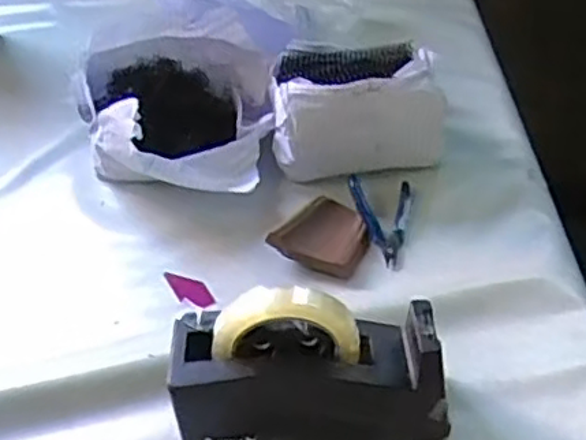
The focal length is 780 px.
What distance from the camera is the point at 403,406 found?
0.568 meters

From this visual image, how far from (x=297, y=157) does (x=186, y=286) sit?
0.198 metres

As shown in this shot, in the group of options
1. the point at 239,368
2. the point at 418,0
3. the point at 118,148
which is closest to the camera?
the point at 239,368

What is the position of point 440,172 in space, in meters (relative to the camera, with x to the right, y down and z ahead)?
(0.173, -0.055, 0.907)

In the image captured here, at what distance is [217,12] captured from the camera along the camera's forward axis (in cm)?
93.9

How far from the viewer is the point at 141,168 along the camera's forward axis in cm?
82.9

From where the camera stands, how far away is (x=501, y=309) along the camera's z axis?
0.700 meters

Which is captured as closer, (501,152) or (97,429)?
(97,429)

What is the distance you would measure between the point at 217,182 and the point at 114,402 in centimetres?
27.3

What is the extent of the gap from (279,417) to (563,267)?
13.10 inches

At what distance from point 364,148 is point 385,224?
95mm

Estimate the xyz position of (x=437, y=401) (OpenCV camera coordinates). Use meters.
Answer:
(0.107, 0.133, 0.569)

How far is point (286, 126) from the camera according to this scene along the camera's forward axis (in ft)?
2.771

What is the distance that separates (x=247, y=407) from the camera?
565mm

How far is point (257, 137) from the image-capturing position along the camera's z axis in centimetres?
88.1

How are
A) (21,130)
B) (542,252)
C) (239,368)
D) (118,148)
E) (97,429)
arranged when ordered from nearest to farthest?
(239,368) < (97,429) < (542,252) < (118,148) < (21,130)

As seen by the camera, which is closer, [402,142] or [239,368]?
[239,368]

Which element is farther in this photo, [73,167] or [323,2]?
[323,2]

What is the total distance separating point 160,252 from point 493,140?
16.71 inches

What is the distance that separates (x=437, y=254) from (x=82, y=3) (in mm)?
878

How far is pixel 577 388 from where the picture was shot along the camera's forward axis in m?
0.627

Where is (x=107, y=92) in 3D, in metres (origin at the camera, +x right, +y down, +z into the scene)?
(-0.218, -0.150, 0.915)

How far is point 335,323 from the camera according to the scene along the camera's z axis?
56.0cm
